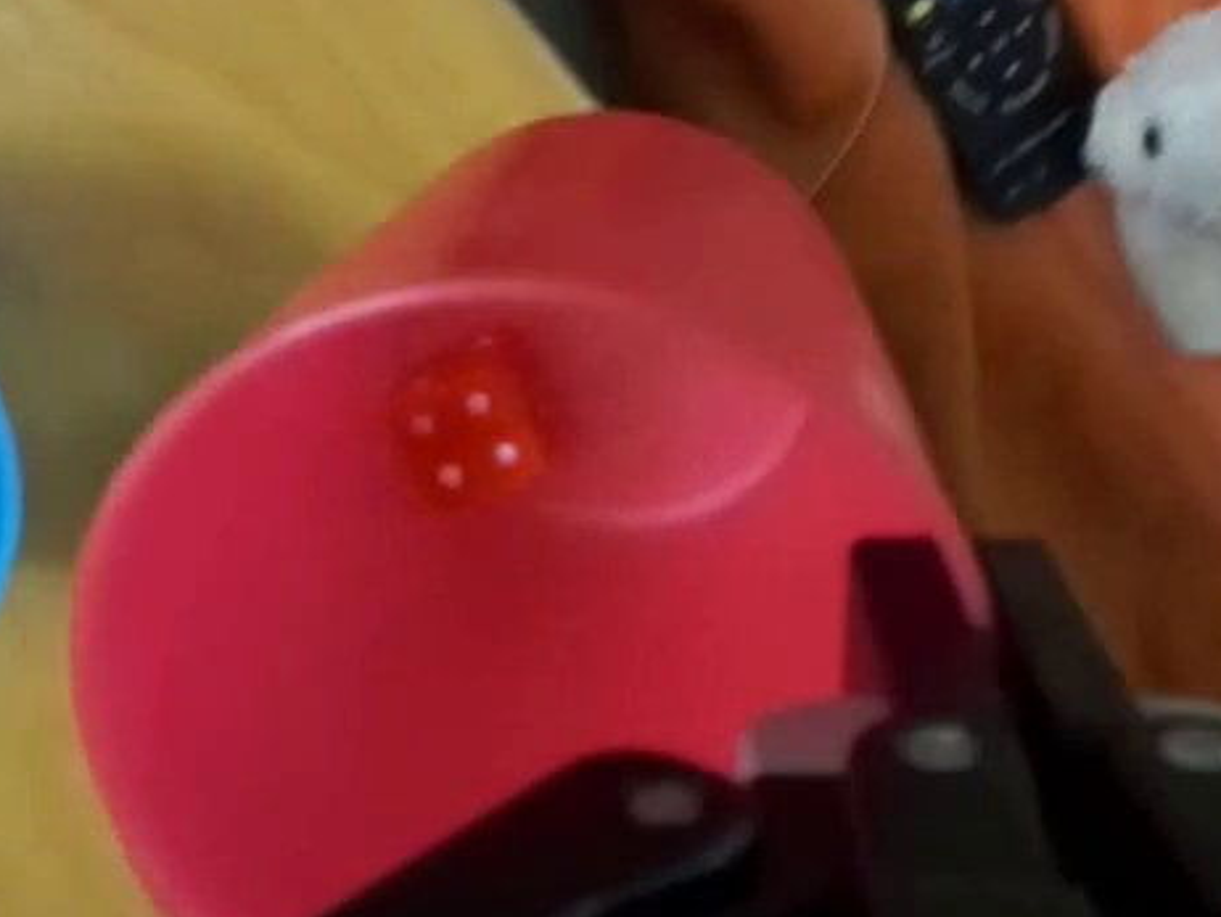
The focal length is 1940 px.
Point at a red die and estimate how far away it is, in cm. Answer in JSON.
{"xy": [463, 424], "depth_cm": 23.1}
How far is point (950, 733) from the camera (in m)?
0.131
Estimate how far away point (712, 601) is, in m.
0.221
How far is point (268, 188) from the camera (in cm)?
33.9
